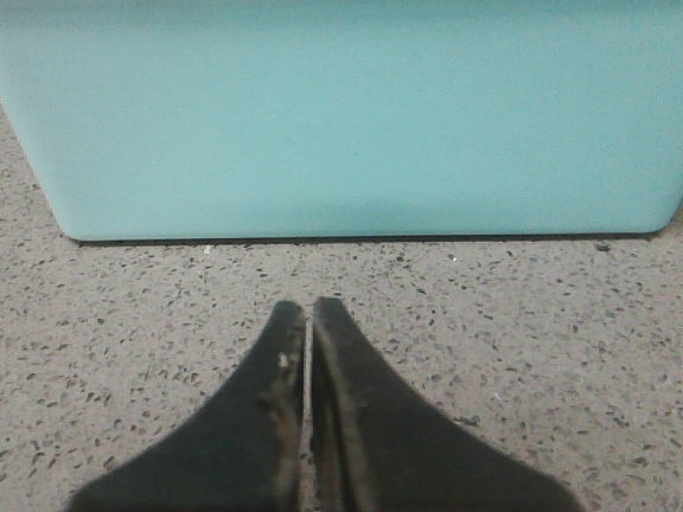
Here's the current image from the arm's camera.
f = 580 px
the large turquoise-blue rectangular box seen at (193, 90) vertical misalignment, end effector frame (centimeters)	4.2 up
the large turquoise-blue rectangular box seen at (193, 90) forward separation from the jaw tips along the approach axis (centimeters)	8.0
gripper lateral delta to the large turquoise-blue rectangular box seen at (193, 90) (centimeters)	3.2 to the left
